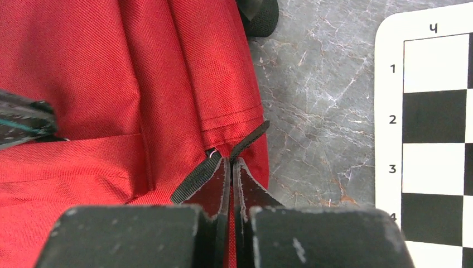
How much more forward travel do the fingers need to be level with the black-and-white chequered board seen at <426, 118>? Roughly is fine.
about 4 cm
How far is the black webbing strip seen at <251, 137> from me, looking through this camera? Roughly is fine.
about 14 cm
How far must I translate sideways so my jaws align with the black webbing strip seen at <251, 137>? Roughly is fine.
right: 1 cm
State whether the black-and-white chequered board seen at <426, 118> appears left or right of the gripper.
right
